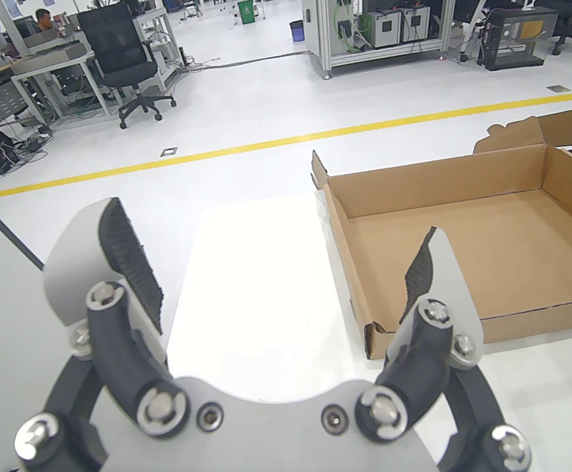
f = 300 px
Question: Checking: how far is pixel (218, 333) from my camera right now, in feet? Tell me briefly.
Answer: That's 1.1 feet.

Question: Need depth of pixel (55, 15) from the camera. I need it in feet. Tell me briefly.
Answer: Estimated at 10.6 feet.

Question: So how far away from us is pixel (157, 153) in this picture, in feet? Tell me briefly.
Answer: Its depth is about 7.5 feet.

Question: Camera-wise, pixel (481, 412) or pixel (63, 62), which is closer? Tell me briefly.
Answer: That's pixel (481, 412).

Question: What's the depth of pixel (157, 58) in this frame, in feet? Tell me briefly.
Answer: Pixel (157, 58) sits about 10.8 feet away.

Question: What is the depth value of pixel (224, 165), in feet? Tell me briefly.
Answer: 6.4 feet or so.

